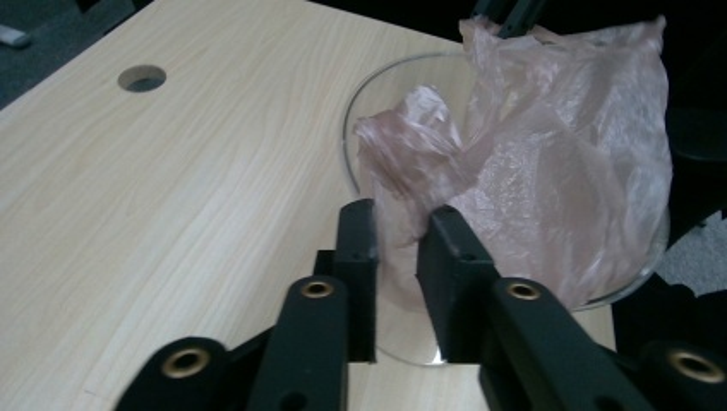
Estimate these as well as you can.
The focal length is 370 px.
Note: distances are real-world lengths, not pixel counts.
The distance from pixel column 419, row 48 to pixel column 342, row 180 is 26.3 cm.
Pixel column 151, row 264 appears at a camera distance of 29.4 cm.
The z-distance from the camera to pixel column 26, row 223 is 30.2 cm.
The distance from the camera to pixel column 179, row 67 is 43.4 cm.
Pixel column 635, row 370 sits 6.1 cm from the camera.
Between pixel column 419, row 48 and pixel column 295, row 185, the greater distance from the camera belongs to pixel column 419, row 48.
